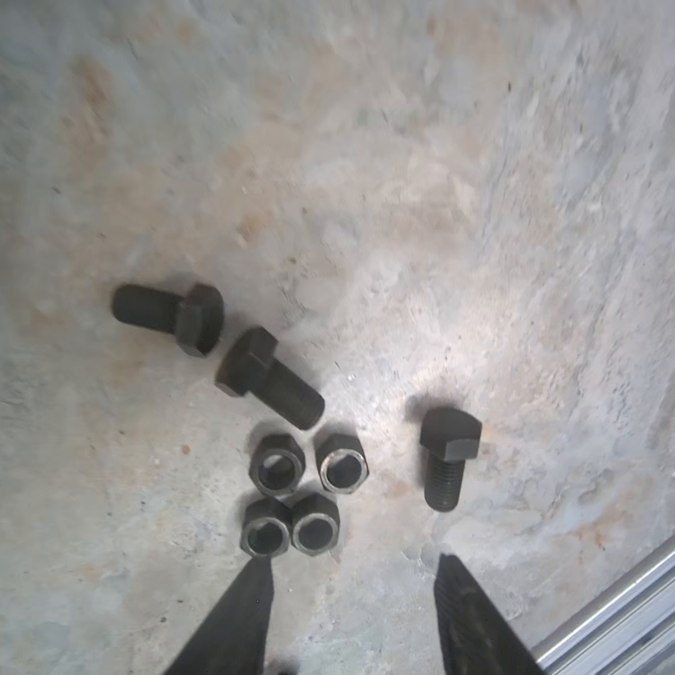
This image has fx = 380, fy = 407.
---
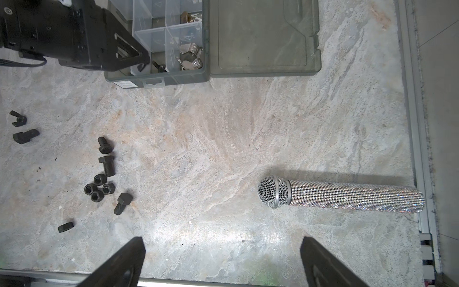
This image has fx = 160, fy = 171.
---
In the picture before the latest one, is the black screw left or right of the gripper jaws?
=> Right.
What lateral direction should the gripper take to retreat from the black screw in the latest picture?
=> Right.
